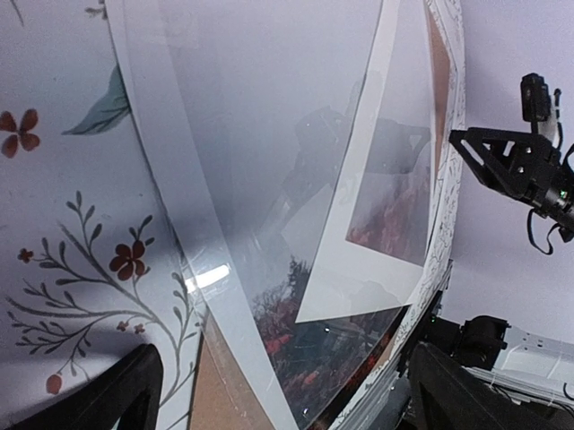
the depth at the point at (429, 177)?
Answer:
312 mm.
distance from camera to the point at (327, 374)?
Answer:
208 mm.
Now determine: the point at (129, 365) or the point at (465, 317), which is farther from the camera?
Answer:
The point at (465, 317).
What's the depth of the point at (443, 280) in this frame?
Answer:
562 mm.
